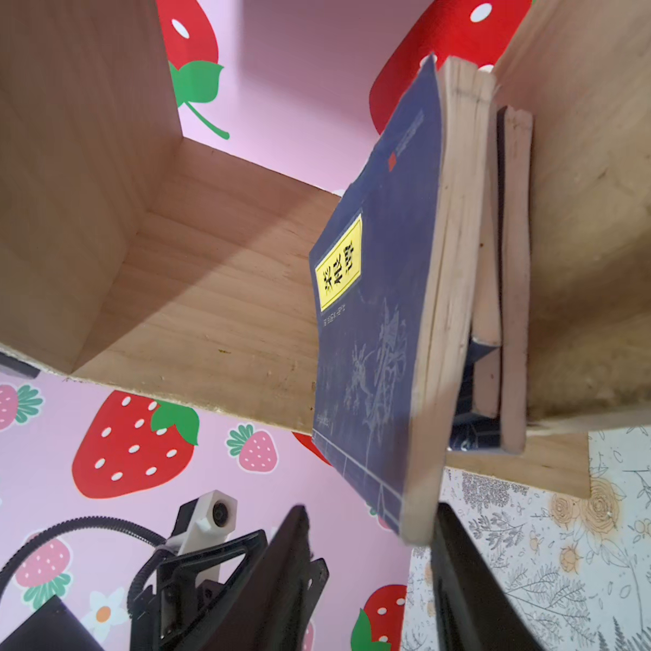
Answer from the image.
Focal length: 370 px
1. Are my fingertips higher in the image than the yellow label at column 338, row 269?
No
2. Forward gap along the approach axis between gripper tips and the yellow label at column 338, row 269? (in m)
Approx. 0.131 meters
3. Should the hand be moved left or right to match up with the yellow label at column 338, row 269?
Left
